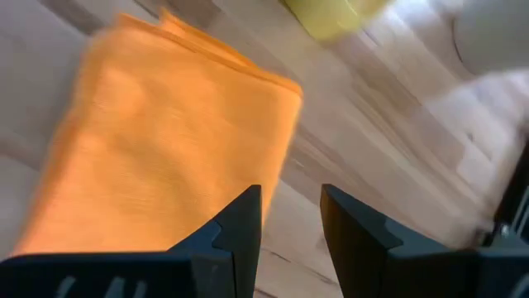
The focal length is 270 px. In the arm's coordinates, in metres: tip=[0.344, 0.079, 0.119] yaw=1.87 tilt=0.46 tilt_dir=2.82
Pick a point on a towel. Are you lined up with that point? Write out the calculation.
Towel: at (157, 141)
Where the gripper would land: (242, 173)
Error right in the image ≈ -0.065 m
Error up in the image ≈ 0.025 m
Image right, in the arm's axes = (cos(yaw), sin(yaw)) = (cos(1.87), sin(1.87)) = (-0.295, 0.956)
Image up, in the arm's axes = (-sin(yaw), cos(yaw)) = (-0.956, -0.295)
Move = error right × image right + error up × image up = -0.065 × (-0.295, 0.956) + 0.025 × (-0.956, -0.295) = (-0.005, -0.070) m
Goal = tip + move = (0.344, 0.079) + (-0.005, -0.070) = (0.339, 0.009) m
Length of the move = √((-0.005)² + (-0.070)²) = 0.070 m
Lined up (within 0.02 m)? 0.070 ≥ 0.02, so no
